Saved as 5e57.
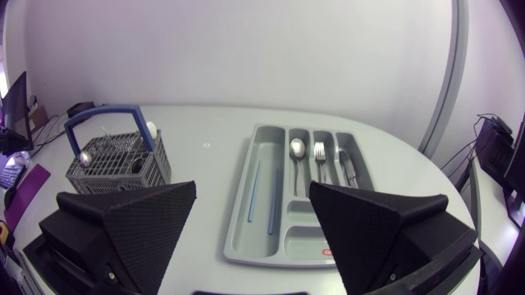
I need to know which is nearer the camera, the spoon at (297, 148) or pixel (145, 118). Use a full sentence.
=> Between pixel (145, 118) and the spoon at (297, 148), the nearer to the camera turns out to be the spoon at (297, 148).
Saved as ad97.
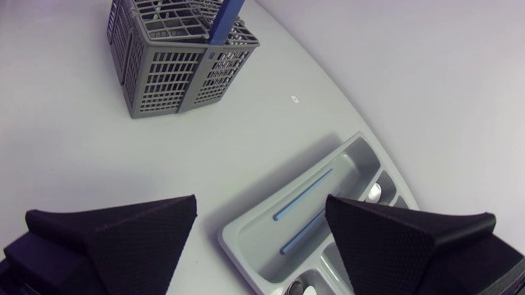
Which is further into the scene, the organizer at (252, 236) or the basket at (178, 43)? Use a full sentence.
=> Comparing the organizer at (252, 236) with the basket at (178, 43), the object at greater depth is the organizer.
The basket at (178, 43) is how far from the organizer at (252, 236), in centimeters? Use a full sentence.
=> The organizer at (252, 236) and the basket at (178, 43) are 22.1 centimetres apart.
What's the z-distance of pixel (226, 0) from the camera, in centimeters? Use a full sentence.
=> From the lens, pixel (226, 0) is about 17.3 centimetres away.
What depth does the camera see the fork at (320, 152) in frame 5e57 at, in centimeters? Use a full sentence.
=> The fork at (320, 152) in frame 5e57 sits 46.9 centimetres from the camera.
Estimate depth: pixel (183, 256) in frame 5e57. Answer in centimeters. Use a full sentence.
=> The z-distance from the camera to pixel (183, 256) in frame 5e57 is 25.6 centimetres.
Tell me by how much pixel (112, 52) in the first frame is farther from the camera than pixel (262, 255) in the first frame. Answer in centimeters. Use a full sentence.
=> The offset in depth of pixel (112, 52) in the first frame relative to pixel (262, 255) in the first frame is 39.1 centimetres.
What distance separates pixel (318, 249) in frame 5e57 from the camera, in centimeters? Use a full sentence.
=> The z-distance from the camera to pixel (318, 249) in frame 5e57 is 26.8 centimetres.
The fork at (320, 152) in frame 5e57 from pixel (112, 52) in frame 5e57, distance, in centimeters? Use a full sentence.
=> The vector from the fork at (320, 152) in frame 5e57 to pixel (112, 52) in frame 5e57 has a length of 101.7 centimetres.
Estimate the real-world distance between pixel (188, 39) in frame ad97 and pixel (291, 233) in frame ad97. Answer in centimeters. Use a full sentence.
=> The segment joining pixel (188, 39) in frame ad97 and pixel (291, 233) in frame ad97 has a length of 26.1 centimetres.
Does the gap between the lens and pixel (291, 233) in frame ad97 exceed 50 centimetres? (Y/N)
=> N
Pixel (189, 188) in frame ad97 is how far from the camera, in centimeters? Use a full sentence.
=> In camera coordinates, pixel (189, 188) in frame ad97 has a depth of 24.6 centimetres.
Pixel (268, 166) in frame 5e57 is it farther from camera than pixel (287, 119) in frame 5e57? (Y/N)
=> N
